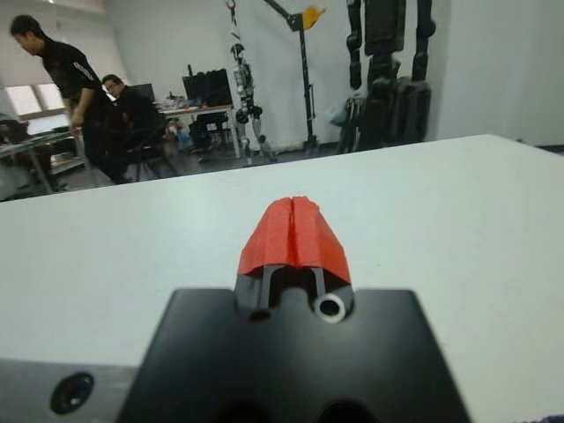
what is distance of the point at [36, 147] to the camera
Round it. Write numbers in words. Two hundred fifty-six centimetres
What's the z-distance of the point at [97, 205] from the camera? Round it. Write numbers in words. Fifty-three centimetres
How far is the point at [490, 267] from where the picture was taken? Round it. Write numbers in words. Twenty-three centimetres
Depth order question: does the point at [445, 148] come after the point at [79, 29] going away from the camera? No
